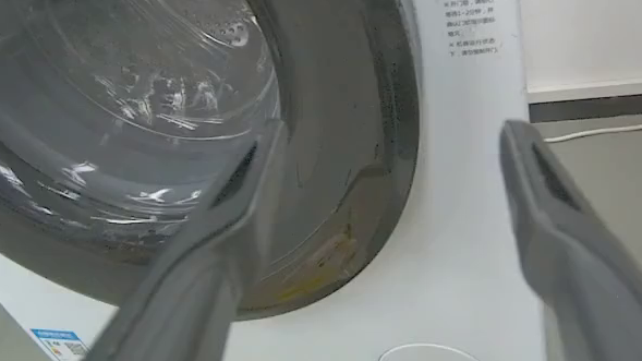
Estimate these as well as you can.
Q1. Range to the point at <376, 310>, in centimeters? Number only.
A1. 50.5

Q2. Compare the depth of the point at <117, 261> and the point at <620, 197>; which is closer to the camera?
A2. point at <117, 261>

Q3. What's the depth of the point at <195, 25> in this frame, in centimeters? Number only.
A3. 41.1

